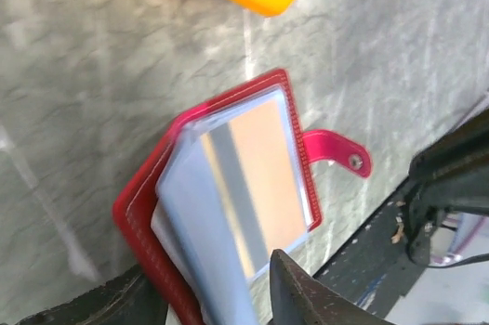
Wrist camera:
<question>Turned upside down by a half turn, would the image show the red cover at pixel (134, 208) in its right half?</question>
<answer>yes</answer>
<question>Is it false that the red cover at pixel (134, 208) sits right of the photo's centre?</question>
<answer>yes</answer>
